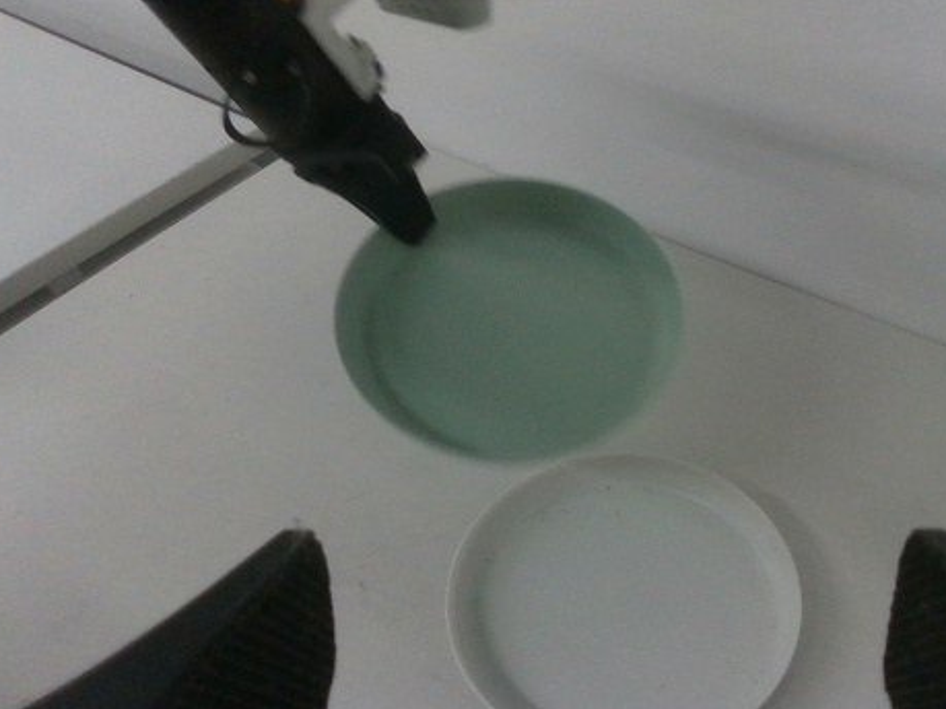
Measured across, the mint green bowl comes to 7in.
The distance between the camera and the mint green bowl comes out to 20in.
